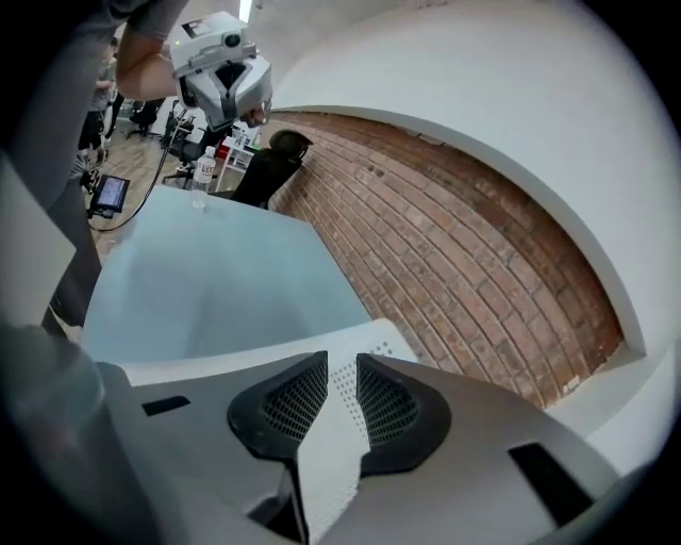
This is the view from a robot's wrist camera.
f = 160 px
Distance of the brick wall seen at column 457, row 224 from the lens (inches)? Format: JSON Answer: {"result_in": 17.5}
